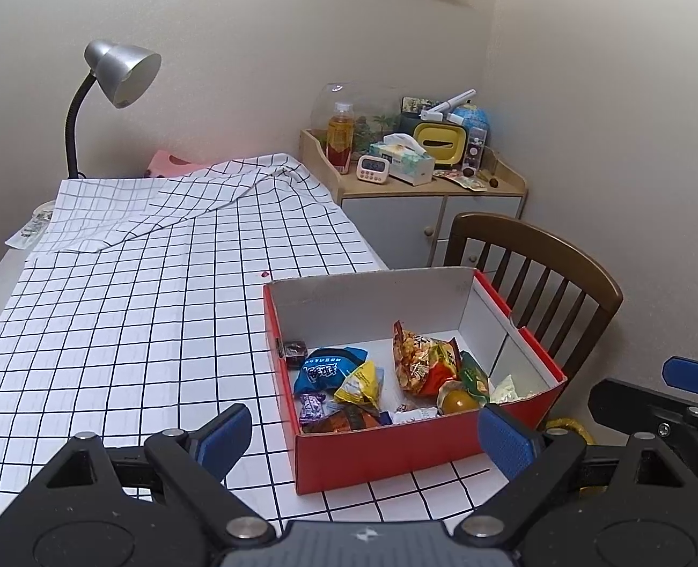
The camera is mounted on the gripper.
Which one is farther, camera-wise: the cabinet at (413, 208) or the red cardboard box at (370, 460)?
The cabinet

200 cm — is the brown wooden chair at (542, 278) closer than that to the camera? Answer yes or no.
Yes

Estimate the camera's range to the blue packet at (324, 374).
Roughly 42.9 cm

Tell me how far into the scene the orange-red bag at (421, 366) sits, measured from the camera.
Roughly 42.9 cm

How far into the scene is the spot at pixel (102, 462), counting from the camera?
Roughly 7.2 cm

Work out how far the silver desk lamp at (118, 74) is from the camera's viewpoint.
Roughly 61.4 cm

